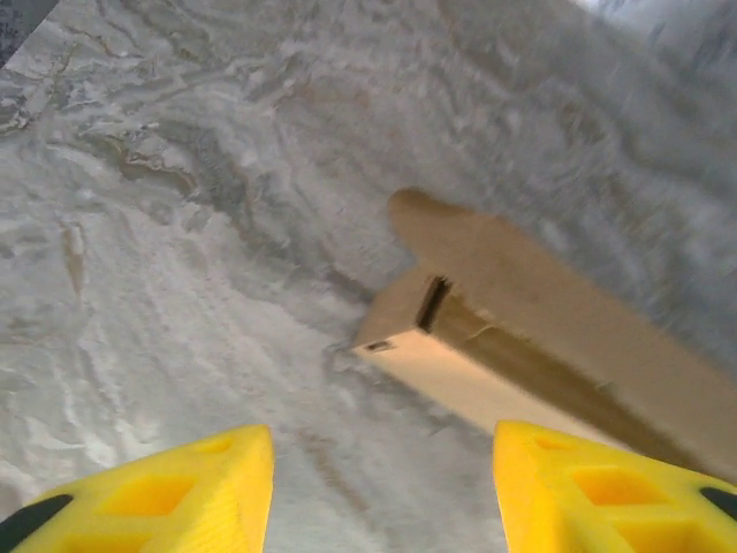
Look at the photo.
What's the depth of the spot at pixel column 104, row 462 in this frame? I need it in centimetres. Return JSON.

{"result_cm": 28.2}

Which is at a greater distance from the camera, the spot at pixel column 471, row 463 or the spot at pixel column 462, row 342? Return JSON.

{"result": "spot at pixel column 471, row 463"}

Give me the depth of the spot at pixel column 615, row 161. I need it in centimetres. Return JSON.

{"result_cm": 42.6}

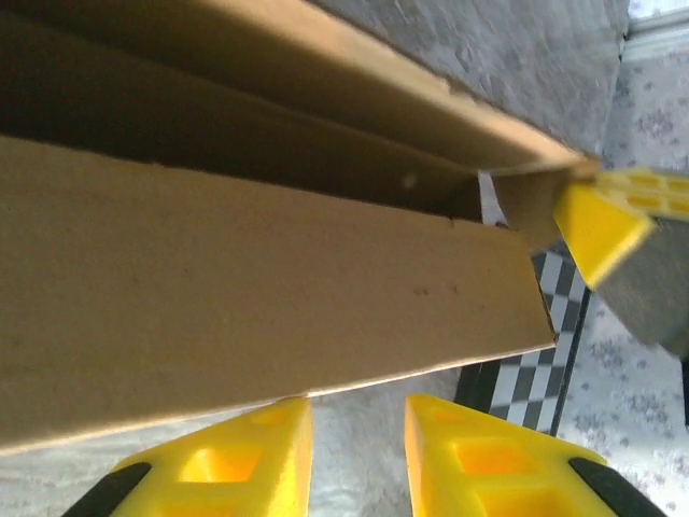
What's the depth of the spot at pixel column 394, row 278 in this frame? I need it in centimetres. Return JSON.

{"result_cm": 11.7}

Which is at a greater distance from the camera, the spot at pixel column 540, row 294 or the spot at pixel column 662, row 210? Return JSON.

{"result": "spot at pixel column 540, row 294"}

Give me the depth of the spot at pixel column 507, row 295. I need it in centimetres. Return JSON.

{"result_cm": 15.3}

